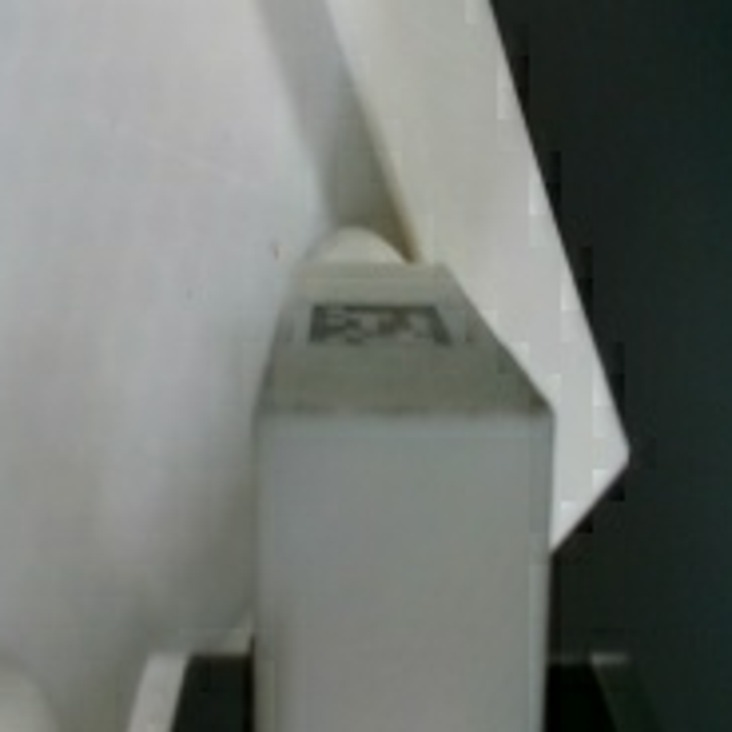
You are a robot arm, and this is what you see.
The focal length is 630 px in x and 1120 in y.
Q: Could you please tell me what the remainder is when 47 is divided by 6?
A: The remainder is 5
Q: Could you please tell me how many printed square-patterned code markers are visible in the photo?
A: Just one
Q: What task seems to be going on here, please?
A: Possibly assembling white parts
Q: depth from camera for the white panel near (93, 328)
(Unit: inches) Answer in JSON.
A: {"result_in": 6.1}
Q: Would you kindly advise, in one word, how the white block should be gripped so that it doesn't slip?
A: Firmly
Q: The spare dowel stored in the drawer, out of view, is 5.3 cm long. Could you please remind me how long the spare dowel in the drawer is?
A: The spare dowel in the drawer is 5.3 cm long.
